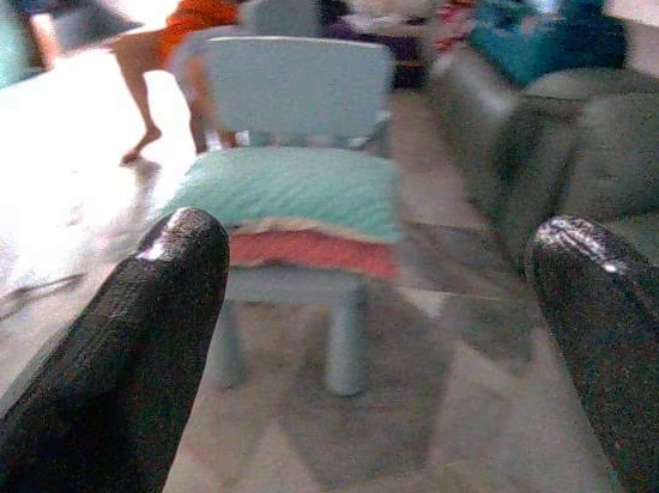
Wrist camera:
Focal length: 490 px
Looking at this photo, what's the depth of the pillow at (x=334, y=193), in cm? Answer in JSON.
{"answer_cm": 84.8}
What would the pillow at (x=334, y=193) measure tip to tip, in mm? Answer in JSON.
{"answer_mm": 383}
